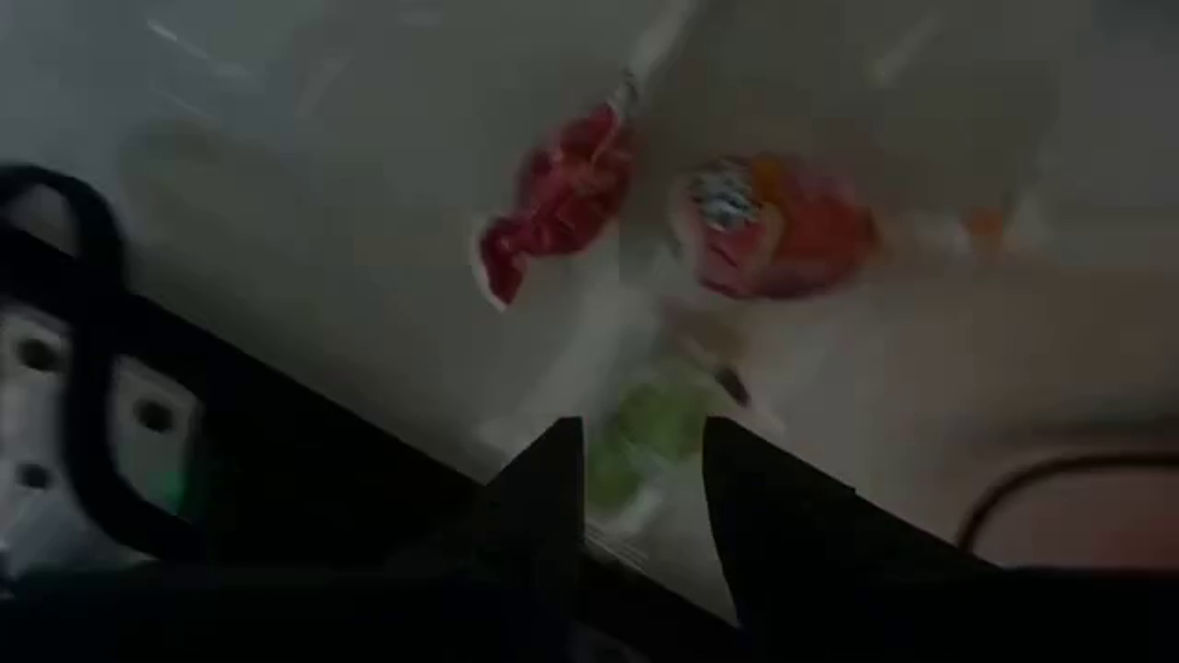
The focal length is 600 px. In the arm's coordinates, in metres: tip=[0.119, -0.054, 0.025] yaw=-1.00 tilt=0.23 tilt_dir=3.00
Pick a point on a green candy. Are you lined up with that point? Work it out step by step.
Green candy: pixel (649, 415)
Spot straight below the gripper: (662, 333)
Error right in the image ≈ -0.002 m
Error up in the image ≈ -0.026 m
Image right, in the arm's axes = (cos(yaw), sin(yaw)) = (cos(-1.00), sin(-1.00)) = (0.540, -0.841)
Image up, in the arm's axes = (-sin(yaw), cos(yaw)) = (0.841, 0.540)
Move = error right × image right + error up × image up = -0.002 × (0.540, -0.841) + (-0.026) × (0.841, 0.540) = (-0.023, -0.012) m
New position = tip + move = (0.119, -0.054) + (-0.023, -0.012) = (0.096, -0.066) m
Length of the move = √((-0.023)² + (-0.012)²) = 0.026 m
Lined up (within 0.02 m)? 0.026 ≥ 0.02, so no
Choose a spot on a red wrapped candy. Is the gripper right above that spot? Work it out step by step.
Red wrapped candy: pixel (551, 194)
Spot straight below the gripper: (662, 333)
Error right in the image ≈ -0.025 m
Error up in the image ≈ 0.035 m
Image right, in the arm's axes = (cos(yaw), sin(yaw)) = (cos(-1.00), sin(-1.00)) = (0.540, -0.841)
Image up, in the arm's axes = (-sin(yaw), cos(yaw)) = (0.841, 0.540)
Move = error right × image right + error up × image up = -0.025 × (0.540, -0.841) + 0.035 × (0.841, 0.540) = (0.016, 0.040) m
New position = tip + move = (0.119, -0.054) + (0.016, 0.040) = (0.135, -0.014) m
Length of the move = √(0.016² + 0.040²) = 0.043 m
Lined up (within 0.02 m)? 0.043 ≥ 0.02, so no
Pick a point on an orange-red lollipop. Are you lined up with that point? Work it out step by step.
Orange-red lollipop: pixel (765, 232)
Spot straight below the gripper: (662, 333)
Error right in the image ≈ 0.020 m
Error up in the image ≈ 0.028 m
Image right, in the arm's axes = (cos(yaw), sin(yaw)) = (cos(-1.00), sin(-1.00)) = (0.540, -0.841)
Image up, in the arm's axes = (-sin(yaw), cos(yaw)) = (0.841, 0.540)
Move = error right × image right + error up × image up = 0.020 × (0.540, -0.841) + 0.028 × (0.841, 0.540) = (0.034, -0.002) m
New position = tip + move = (0.119, -0.054) + (0.034, -0.002) = (0.153, -0.056) m
Length of the move = √(0.034² + (-0.002)²) = 0.034 m
Lined up (within 0.02 m)? 0.034 ≥ 0.02, so no
